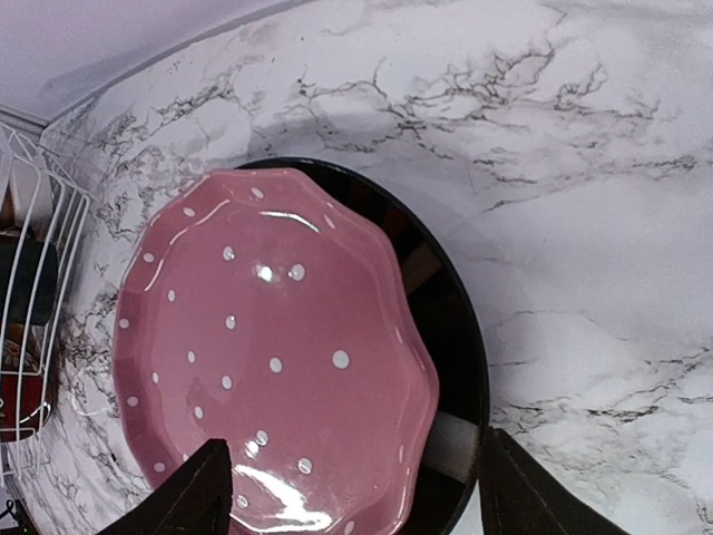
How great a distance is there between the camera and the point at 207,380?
0.587 ft

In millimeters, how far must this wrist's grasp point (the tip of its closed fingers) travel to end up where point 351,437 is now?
47

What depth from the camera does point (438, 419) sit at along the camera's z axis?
131mm

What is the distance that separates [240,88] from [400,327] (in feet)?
0.679

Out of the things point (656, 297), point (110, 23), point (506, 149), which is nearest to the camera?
point (656, 297)

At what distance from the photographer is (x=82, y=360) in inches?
12.19

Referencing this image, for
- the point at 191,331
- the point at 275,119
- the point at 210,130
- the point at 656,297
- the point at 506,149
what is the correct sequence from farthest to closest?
the point at 210,130 > the point at 275,119 > the point at 191,331 > the point at 506,149 > the point at 656,297

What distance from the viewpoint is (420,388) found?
119mm

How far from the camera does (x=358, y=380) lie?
5.50 inches

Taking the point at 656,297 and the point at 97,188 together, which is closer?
the point at 656,297

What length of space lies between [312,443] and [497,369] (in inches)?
3.20

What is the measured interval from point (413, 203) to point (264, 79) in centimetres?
14.3

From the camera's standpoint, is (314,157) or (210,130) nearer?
(314,157)

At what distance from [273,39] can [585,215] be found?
0.751 feet

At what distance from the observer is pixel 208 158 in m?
0.247

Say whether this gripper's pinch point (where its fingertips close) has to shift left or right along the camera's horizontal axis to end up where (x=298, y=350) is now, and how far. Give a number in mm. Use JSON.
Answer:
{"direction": "left", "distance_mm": 23}

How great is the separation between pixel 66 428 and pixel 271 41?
1.449ft

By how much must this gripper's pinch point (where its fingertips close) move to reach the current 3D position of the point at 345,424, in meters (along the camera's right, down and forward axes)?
(-0.003, 0.010, 0.046)

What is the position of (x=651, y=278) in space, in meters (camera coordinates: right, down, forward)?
(0.119, 0.005, 0.118)

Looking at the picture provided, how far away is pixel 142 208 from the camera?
0.281 metres

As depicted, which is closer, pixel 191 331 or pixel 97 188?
pixel 191 331

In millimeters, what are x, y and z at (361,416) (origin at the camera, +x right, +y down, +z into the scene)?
(5, 57, 137)

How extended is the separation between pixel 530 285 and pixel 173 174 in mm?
252

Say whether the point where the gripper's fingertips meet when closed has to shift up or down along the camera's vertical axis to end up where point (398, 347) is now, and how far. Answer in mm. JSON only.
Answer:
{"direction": "up", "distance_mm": 22}

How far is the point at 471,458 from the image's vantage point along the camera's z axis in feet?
0.384

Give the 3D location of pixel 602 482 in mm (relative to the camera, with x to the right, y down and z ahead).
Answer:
(103, 88, 114)

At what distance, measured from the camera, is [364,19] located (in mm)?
201
